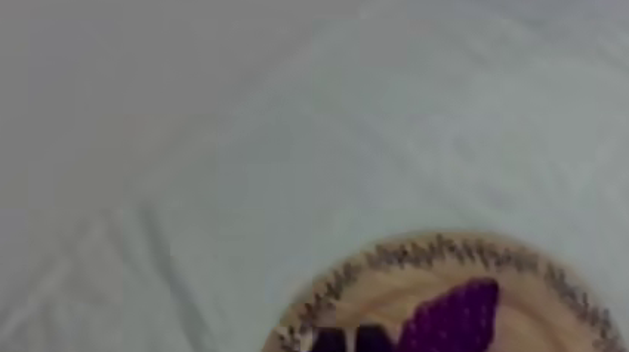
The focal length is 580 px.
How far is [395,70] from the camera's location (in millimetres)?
668

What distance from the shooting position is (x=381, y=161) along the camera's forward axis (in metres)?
0.600

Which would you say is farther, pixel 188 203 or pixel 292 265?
pixel 188 203

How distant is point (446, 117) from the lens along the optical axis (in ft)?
1.997

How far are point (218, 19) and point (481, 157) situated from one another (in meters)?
0.323

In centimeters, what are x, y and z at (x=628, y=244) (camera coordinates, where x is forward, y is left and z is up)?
(46.8, -28.9, -6.1)

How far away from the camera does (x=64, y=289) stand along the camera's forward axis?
23.65 inches

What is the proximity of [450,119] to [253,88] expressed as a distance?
0.234 meters

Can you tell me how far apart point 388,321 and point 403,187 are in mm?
145

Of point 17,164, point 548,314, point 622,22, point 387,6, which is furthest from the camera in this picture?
point 387,6

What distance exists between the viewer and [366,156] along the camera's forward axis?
0.610 m

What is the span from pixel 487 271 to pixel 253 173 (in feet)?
0.920

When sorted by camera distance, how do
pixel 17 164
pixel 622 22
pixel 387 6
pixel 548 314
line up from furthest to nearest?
pixel 387 6
pixel 622 22
pixel 17 164
pixel 548 314

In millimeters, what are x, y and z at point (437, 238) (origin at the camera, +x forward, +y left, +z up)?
(529, -115, -59)

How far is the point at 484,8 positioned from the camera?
0.687m

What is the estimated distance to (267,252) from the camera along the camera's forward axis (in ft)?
1.892

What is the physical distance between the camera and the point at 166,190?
25.12 inches

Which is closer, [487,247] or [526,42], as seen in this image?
[487,247]

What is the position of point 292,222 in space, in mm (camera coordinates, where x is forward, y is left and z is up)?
(588, 23, -48)

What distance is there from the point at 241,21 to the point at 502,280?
1.310 feet

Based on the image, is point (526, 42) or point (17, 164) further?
point (526, 42)

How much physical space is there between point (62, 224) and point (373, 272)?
1.130 feet

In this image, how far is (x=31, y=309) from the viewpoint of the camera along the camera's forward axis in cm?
58.5
